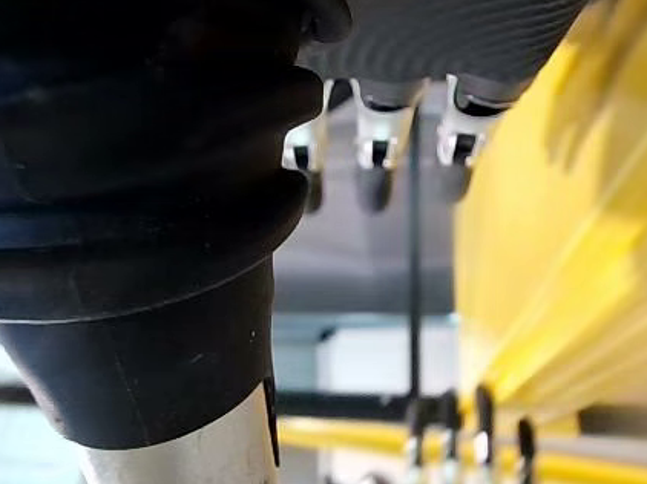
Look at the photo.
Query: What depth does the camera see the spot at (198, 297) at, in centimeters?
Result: Approximately 6.8 cm.
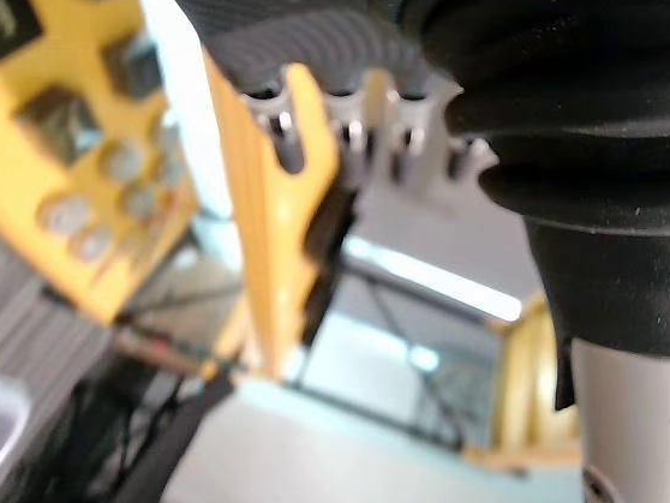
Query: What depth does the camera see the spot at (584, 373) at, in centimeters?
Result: Approximately 6.7 cm.
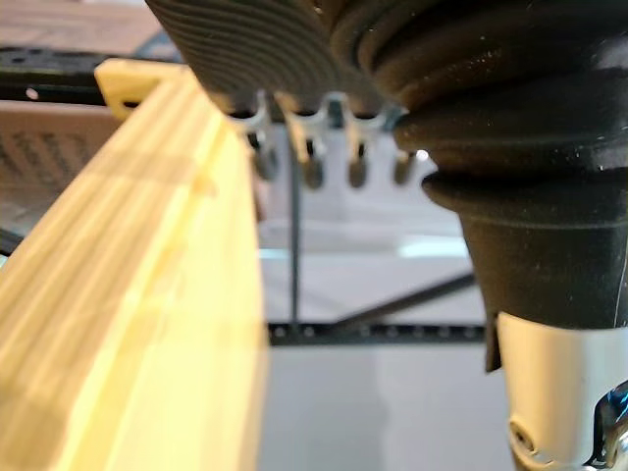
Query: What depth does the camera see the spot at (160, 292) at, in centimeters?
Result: Approximately 11.5 cm.
